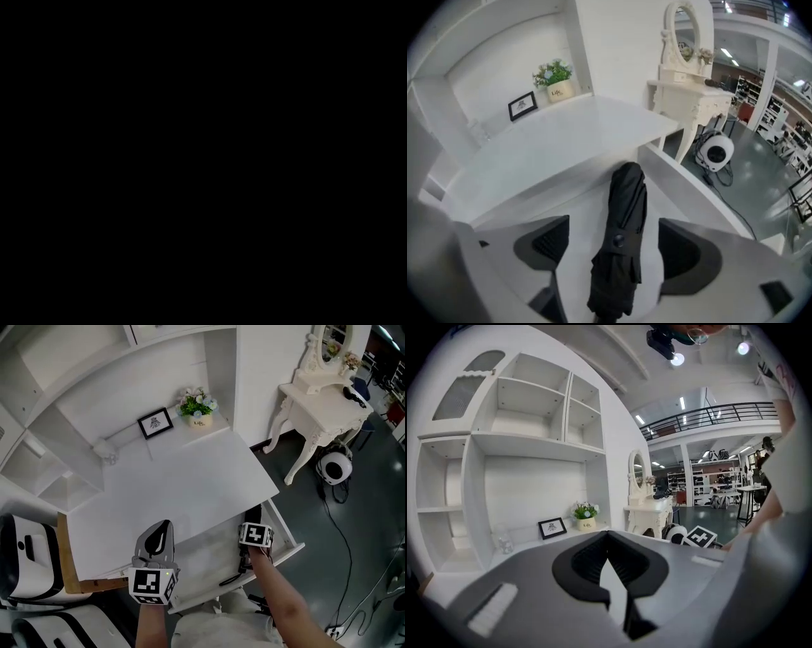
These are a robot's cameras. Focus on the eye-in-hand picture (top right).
Looking through the camera, the point at column 703, row 200 is about 11.4 centimetres away.
The camera's distance to the point at column 706, row 151 comes out to 78.4 centimetres.
The distance from the camera to the point at column 572, row 218 is 19.5 centimetres.
A string stretched from the point at column 584, row 173 to the point at column 663, row 154 would measure 15.3 centimetres.
The z-distance from the camera to the point at column 646, row 130 is 15.2 centimetres.
